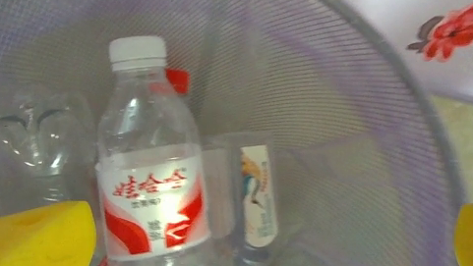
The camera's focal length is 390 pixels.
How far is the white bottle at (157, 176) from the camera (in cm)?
20.4
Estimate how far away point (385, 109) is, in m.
0.226
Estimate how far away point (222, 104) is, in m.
0.315
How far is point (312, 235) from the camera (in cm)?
29.2
